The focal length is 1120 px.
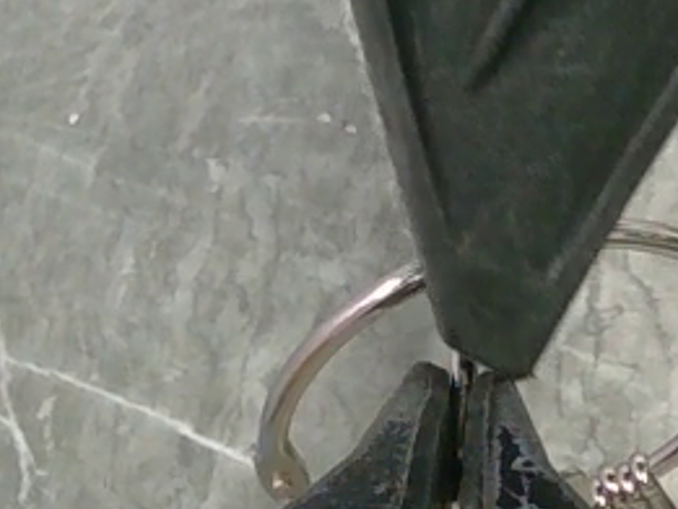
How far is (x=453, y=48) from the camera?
0.422 ft

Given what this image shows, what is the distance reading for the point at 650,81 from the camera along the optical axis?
0.13 metres

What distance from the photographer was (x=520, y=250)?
13.0 centimetres

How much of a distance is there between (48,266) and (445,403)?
0.34m

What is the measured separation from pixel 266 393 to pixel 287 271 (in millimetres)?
48

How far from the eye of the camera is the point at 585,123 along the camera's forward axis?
0.420ft

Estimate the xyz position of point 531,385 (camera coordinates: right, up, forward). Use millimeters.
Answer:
(58, -39, 329)

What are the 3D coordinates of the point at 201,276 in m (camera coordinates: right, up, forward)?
(-0.046, -0.008, 0.406)

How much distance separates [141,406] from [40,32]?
0.23 metres

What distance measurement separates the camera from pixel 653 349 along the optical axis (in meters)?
0.32

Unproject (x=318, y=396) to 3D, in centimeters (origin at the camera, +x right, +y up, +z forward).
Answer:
(-0.5, -4.4, 35.8)

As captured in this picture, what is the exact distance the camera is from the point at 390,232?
38.5 centimetres

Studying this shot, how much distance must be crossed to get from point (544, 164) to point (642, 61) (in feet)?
0.06

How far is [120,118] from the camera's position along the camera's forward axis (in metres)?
0.48

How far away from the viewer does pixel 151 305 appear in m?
0.41

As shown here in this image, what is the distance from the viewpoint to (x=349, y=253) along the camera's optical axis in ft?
1.27
